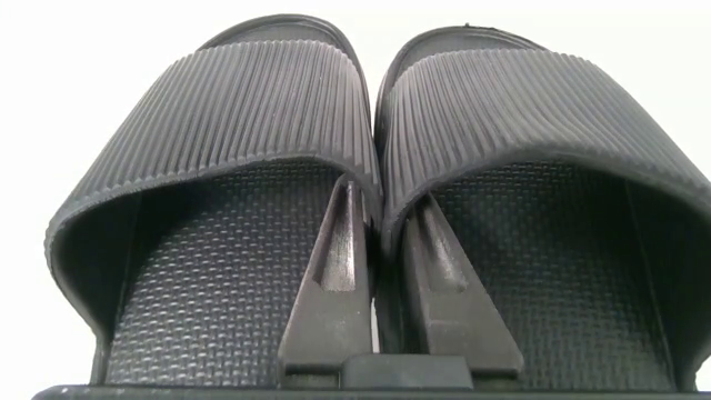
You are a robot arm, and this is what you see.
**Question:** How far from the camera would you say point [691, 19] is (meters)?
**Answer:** Point [691, 19] sits about 0.239 meters away.

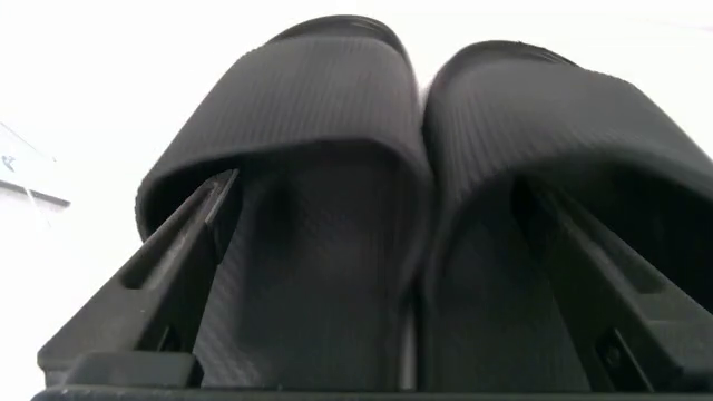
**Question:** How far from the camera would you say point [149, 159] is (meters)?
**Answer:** Point [149, 159] sits about 0.586 meters away.

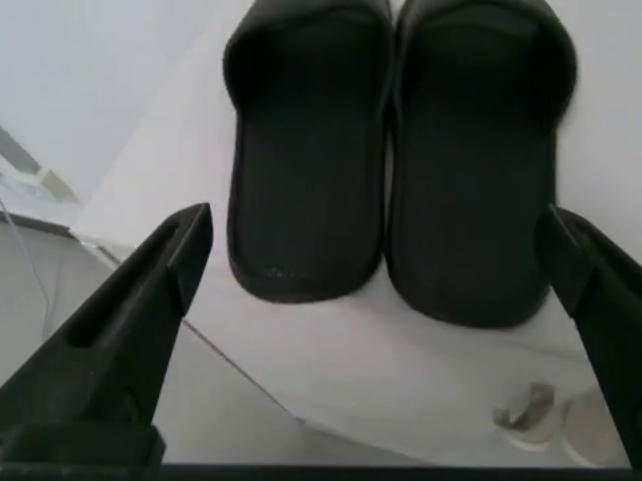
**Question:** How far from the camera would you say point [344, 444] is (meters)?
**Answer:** Point [344, 444] sits about 0.937 meters away.

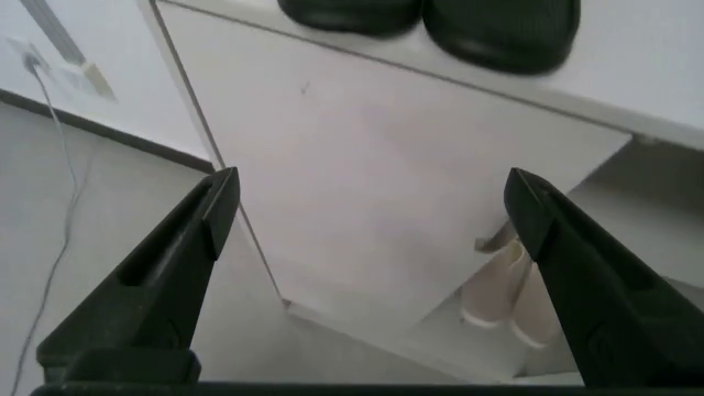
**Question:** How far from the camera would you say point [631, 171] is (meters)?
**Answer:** Point [631, 171] sits about 0.450 meters away.

